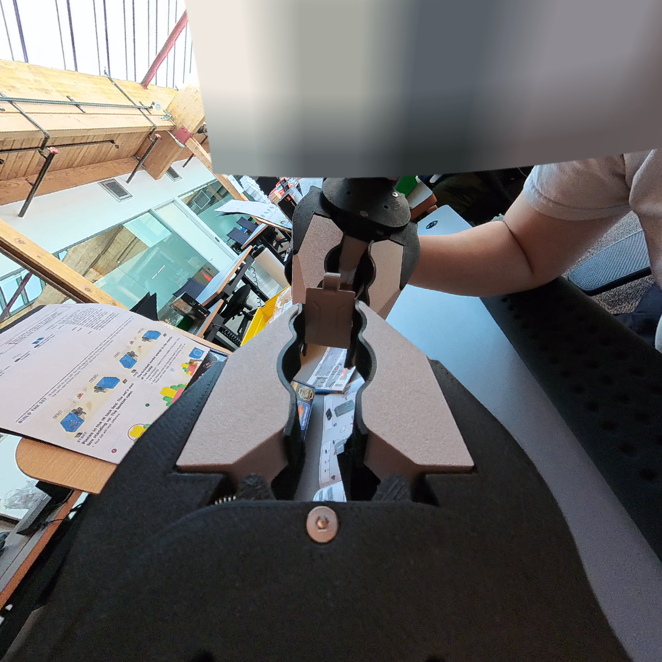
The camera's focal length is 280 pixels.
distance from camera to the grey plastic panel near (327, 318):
5.5 inches
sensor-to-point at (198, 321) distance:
99.1 inches
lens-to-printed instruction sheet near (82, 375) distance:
18.6 inches
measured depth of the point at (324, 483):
16.8 inches
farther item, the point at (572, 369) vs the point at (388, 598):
the point at (572, 369)
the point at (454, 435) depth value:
2.7 inches
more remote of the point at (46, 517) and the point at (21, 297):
the point at (21, 297)
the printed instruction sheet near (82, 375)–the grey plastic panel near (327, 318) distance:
21.4 inches
